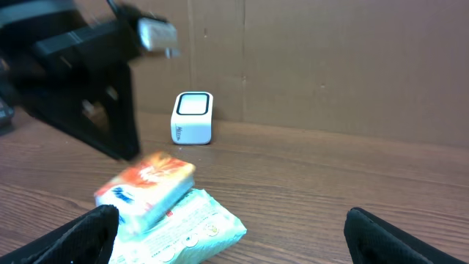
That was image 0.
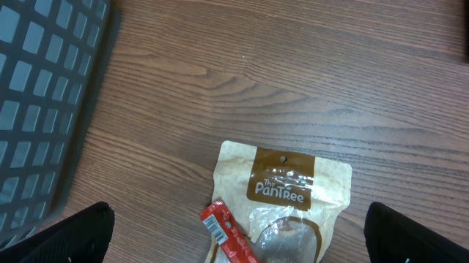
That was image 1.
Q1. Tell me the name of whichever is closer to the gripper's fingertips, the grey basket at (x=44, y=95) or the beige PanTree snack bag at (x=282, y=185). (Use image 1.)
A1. The beige PanTree snack bag

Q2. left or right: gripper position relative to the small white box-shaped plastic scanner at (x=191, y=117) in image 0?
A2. Right

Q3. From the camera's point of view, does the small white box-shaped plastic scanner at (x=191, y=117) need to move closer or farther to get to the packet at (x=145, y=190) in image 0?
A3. Closer

